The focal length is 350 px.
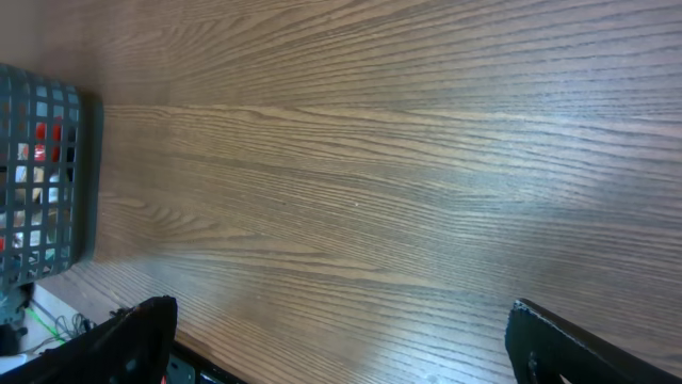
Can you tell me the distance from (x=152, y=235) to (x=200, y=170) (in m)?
0.163

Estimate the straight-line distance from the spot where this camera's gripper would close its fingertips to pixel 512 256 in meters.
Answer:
0.255

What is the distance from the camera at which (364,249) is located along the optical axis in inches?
14.65

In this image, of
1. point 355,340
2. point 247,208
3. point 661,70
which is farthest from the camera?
point 247,208

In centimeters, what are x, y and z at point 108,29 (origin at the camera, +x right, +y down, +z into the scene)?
(-43.0, -30.1, 64.0)

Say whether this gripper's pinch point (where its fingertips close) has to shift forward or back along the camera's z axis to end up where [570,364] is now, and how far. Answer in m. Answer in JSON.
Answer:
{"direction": "back", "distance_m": 0.026}

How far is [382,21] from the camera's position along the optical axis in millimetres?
359

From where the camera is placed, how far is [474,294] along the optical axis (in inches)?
12.38

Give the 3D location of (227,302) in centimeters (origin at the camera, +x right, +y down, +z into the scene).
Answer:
(-15.4, 15.7, 48.2)

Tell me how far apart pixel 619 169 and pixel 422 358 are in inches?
9.40

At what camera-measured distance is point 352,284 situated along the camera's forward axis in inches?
14.97

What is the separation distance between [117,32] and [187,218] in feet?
1.258

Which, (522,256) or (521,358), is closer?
(521,358)

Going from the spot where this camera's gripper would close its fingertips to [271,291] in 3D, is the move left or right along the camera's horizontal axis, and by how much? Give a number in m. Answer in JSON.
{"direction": "left", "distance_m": 0.085}

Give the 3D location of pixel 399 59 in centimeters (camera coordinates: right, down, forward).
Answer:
(6.2, -13.3, 35.0)

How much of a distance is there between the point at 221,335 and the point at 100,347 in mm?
472

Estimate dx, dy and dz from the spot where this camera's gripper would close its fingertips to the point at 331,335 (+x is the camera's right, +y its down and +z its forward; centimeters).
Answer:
(-0.7, 13.1, 30.0)

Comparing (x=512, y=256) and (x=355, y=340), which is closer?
(x=512, y=256)

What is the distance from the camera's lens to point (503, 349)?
11.90 inches

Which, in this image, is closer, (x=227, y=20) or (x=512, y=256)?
(x=512, y=256)

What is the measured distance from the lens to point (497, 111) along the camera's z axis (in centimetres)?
30.4

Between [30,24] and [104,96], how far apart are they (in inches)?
16.12

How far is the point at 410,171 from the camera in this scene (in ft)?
1.132

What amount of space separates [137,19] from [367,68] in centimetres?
46.7

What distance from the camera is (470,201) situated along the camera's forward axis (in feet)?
1.037

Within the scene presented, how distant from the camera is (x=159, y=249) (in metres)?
0.564

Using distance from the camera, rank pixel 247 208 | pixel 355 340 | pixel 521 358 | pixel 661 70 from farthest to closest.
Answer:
pixel 247 208
pixel 355 340
pixel 661 70
pixel 521 358
